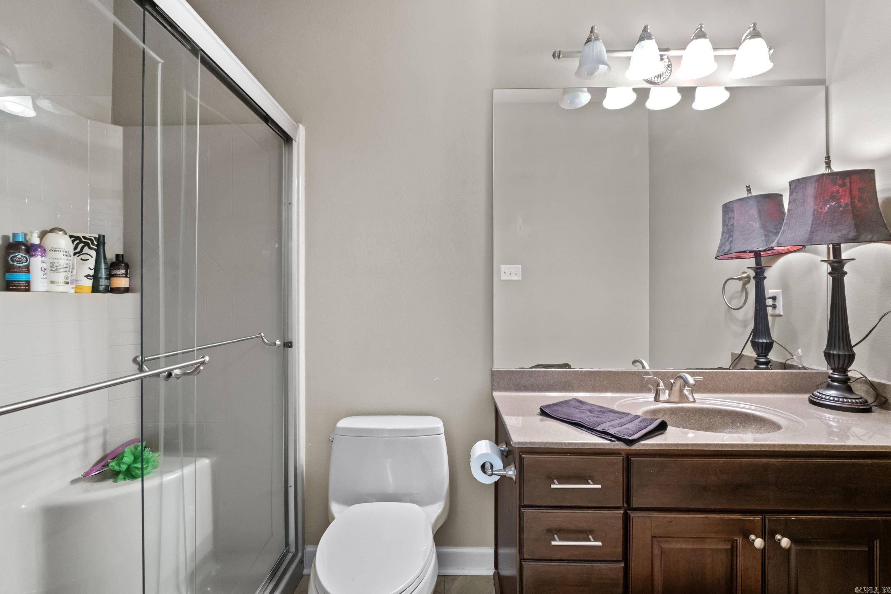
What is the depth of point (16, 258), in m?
1.169
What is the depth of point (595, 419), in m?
1.256
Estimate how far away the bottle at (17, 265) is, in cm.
119.6
